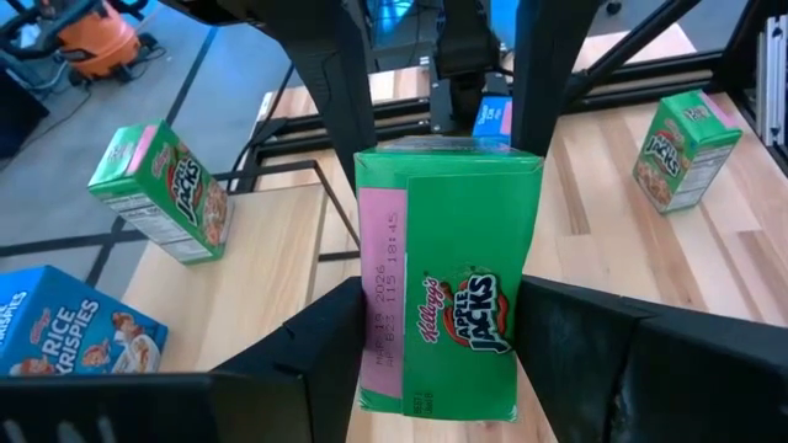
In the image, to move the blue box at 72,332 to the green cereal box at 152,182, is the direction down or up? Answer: up
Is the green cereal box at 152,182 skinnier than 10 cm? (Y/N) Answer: Y
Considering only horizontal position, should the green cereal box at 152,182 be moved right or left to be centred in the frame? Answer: right
